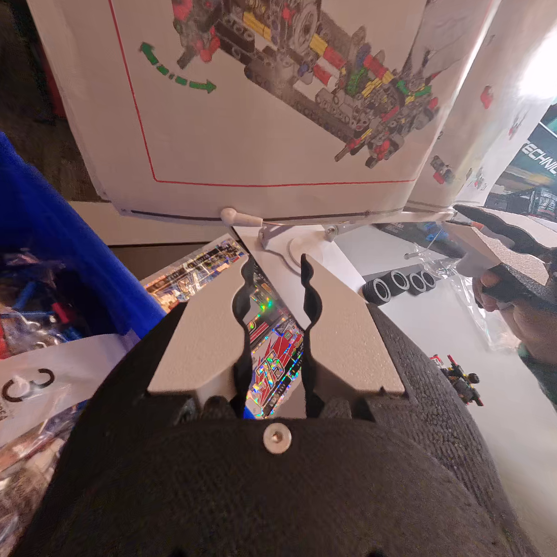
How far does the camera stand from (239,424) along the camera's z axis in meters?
0.052

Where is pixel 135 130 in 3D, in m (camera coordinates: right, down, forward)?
(-0.074, -0.077, 0.122)

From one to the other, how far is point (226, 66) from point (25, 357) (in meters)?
0.184

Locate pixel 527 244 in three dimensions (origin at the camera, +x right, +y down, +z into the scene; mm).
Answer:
(259, -35, 243)

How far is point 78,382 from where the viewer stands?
0.461ft

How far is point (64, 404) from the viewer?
0.435ft

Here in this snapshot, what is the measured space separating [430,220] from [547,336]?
0.172m

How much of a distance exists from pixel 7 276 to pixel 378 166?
0.878ft

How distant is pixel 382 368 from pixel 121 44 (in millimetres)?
166

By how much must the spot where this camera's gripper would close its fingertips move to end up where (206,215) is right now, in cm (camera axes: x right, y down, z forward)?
(-4.7, -2.7, 0.0)

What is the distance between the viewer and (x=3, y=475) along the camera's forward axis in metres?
0.110

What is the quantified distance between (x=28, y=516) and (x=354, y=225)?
1.333 feet

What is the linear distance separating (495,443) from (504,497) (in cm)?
46.7

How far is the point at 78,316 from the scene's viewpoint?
17.4cm

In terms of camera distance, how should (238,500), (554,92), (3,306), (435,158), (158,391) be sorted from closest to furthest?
(238,500), (158,391), (3,306), (435,158), (554,92)

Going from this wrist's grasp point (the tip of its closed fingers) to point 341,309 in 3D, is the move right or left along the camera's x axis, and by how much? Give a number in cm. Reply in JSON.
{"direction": "right", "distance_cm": 2.5}

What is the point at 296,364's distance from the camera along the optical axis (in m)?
0.283

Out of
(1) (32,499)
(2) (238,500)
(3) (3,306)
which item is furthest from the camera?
(3) (3,306)

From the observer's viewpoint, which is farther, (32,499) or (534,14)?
(534,14)

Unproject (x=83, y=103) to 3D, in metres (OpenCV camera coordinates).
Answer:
(-0.096, -0.086, 0.115)

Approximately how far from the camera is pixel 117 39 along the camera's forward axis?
0.101 meters

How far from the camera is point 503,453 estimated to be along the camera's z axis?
0.349m

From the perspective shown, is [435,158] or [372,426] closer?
[372,426]

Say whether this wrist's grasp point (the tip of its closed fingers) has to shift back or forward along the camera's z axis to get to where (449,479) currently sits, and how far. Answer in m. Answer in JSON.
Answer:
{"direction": "back", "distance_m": 0.108}

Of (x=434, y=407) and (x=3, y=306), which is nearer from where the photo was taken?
(x=434, y=407)

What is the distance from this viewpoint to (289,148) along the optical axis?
0.450ft

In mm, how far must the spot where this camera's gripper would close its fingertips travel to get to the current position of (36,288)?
173
